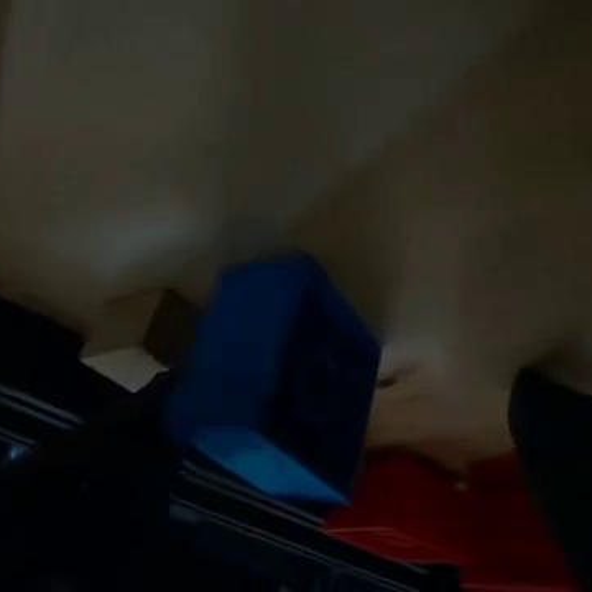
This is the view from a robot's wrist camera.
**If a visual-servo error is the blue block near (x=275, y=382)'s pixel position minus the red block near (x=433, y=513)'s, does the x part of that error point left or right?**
Left

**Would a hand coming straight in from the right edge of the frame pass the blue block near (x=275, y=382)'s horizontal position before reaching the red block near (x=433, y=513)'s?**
No

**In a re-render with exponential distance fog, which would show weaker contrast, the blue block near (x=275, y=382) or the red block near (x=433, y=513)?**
The red block

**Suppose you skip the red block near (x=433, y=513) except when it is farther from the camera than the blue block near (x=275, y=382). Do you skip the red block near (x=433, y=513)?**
No

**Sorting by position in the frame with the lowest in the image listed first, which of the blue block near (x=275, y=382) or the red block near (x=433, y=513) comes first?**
The red block

